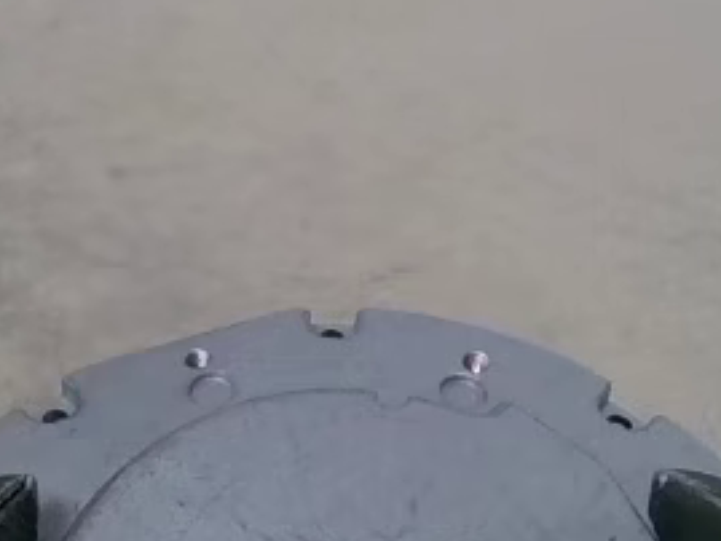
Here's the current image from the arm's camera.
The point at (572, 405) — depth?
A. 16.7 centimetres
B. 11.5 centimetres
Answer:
B. 11.5 centimetres
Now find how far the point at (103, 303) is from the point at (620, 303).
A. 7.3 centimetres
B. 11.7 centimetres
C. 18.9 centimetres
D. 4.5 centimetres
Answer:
A. 7.3 centimetres
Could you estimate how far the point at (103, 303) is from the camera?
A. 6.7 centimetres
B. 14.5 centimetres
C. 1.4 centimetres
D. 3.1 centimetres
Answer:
B. 14.5 centimetres
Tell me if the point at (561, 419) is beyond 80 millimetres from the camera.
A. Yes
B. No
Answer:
A. Yes
